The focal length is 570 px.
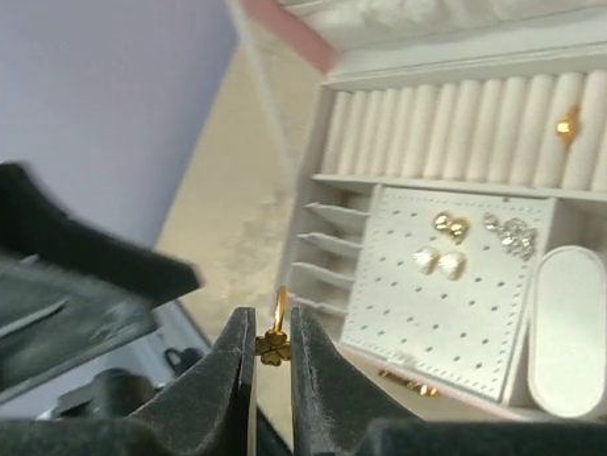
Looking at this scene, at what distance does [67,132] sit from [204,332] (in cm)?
26.3

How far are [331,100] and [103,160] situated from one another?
35.6 centimetres

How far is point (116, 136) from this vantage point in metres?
0.646

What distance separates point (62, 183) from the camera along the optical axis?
2.076ft

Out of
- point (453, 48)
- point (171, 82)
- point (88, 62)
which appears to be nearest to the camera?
point (453, 48)

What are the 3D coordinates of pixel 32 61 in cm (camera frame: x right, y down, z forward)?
(-27.1, -16.6, 56.7)

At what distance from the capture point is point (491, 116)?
30.7 centimetres

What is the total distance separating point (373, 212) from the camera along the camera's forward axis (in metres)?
0.343

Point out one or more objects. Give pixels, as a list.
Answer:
- small gold ring (274, 348)

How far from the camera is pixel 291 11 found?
0.358 meters

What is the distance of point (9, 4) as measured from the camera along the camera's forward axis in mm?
537

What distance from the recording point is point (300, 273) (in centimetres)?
38.9

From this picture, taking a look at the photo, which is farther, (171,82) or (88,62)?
(171,82)

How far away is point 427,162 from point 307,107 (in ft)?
0.721

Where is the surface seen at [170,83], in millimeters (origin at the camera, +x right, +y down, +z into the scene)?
(-152, -163, 653)

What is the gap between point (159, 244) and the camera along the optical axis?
27.29 inches

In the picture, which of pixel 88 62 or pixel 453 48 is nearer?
pixel 453 48

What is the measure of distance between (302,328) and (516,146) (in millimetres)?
213
